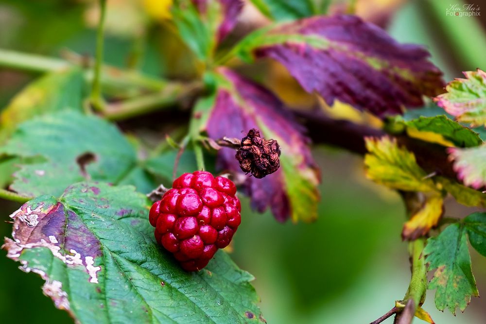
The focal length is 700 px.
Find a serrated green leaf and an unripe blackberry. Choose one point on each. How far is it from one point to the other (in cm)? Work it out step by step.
Serrated green leaf: at (451, 269), depth ≈ 12.0 cm
Unripe blackberry: at (196, 217), depth ≈ 11.6 cm
Difference across the image ≈ 4.4 cm
Depth difference = 12.0 - 11.6 = 0.4 cm
Total distance = √(difference across the image² + depth difference²) = √(4.4² + 0.4²) = 4.4 cm
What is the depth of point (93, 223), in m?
0.119
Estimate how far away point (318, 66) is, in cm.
14.7
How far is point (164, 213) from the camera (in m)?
0.117
